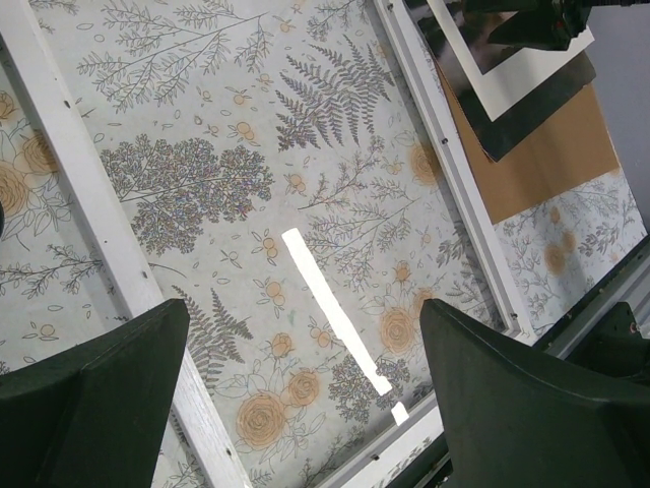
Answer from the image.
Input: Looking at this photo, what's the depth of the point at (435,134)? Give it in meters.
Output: 0.439 m
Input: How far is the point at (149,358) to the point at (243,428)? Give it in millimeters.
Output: 233 mm
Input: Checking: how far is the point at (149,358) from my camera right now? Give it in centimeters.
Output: 11.1 cm
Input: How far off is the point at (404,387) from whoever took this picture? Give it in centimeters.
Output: 39.5 cm
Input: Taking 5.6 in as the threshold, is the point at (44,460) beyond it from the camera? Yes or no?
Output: no
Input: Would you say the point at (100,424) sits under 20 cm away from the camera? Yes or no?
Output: yes
